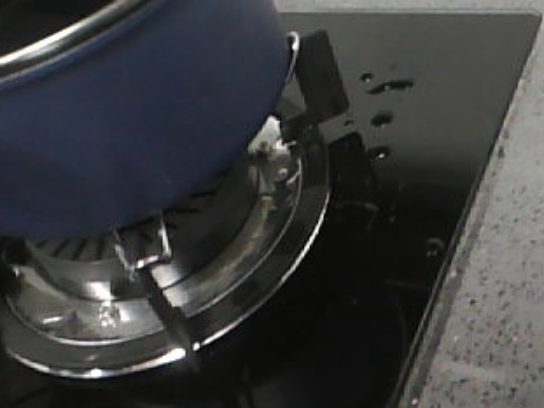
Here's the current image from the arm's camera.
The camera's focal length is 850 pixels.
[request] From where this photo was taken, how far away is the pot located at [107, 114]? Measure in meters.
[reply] around 0.277 meters
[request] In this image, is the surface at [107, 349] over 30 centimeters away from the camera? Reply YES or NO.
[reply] YES
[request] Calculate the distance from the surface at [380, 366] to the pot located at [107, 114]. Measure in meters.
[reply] around 0.139 meters
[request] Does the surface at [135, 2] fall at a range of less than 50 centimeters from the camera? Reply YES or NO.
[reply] YES
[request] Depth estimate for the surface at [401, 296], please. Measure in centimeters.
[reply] around 34.3 centimeters
